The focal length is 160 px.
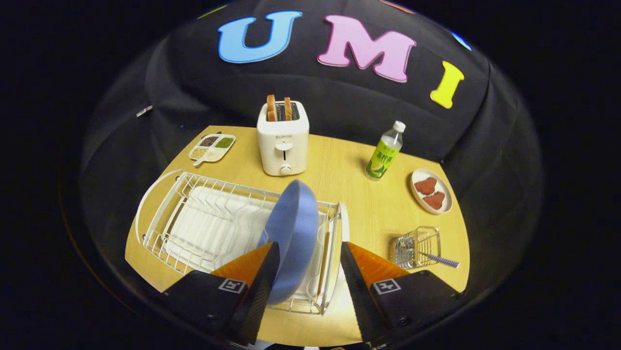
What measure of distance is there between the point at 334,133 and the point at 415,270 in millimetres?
655

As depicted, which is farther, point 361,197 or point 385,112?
point 385,112

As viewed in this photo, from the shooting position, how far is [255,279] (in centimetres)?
7.6

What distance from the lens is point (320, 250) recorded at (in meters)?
0.303

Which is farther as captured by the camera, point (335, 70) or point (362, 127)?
point (362, 127)

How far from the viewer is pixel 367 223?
38.7 cm

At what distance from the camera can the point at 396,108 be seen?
53.0 centimetres

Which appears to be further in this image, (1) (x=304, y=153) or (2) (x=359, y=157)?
(2) (x=359, y=157)

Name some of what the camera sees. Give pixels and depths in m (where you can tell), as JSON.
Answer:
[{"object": "blue plate", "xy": [293, 233]}, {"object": "dish rack", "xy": [204, 223], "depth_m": 0.298}]

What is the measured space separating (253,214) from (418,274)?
0.347 meters

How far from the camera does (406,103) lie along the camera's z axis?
1.646 feet

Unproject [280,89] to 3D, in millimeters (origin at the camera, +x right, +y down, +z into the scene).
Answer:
(-134, -395, 493)

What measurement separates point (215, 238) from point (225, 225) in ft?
0.145

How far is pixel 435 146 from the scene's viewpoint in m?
0.671

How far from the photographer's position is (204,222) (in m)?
0.301

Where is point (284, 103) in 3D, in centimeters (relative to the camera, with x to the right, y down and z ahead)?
(-9.0, -25.5, 39.6)

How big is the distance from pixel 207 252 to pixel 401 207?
53.5 cm

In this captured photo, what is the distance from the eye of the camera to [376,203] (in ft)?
1.403
